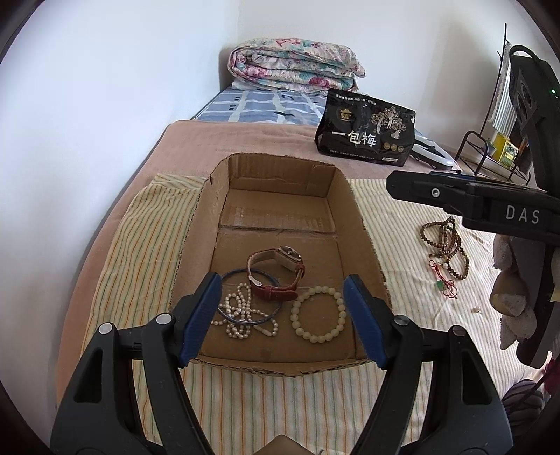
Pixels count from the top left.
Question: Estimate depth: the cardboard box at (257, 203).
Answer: It's about 30.6 centimetres away.

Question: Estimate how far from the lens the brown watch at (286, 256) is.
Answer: Its depth is about 22.3 centimetres.

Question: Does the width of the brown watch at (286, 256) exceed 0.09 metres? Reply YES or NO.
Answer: NO

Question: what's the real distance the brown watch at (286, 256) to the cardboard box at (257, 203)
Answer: Best guess: 11.1 centimetres.

